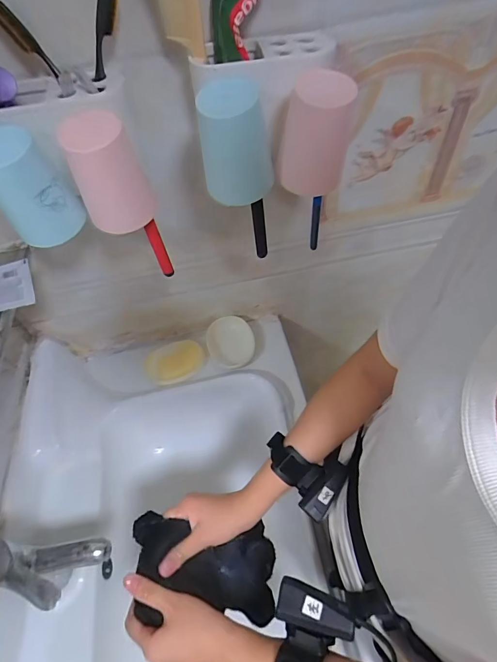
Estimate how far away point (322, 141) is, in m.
0.375
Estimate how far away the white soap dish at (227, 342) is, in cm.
76.5
